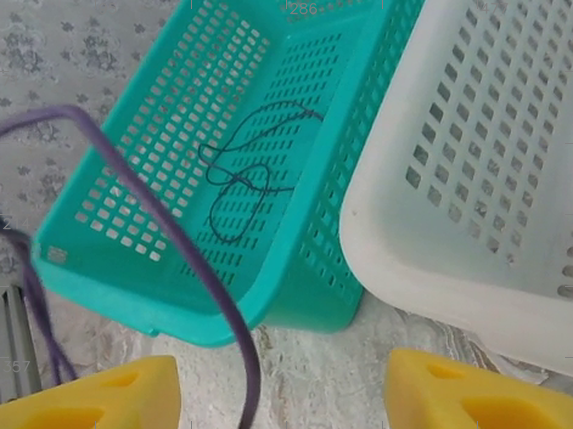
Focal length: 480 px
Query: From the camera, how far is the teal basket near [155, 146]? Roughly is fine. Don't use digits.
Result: Forty-one centimetres.
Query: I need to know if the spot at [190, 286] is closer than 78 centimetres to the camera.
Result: Yes.
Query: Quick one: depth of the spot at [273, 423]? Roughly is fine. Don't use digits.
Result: Twenty-seven centimetres.
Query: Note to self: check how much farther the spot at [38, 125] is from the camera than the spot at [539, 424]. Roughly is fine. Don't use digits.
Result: Fifty centimetres.
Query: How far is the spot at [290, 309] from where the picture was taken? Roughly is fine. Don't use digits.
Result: Twenty-two centimetres.
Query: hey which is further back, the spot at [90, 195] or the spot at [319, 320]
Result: The spot at [90, 195].
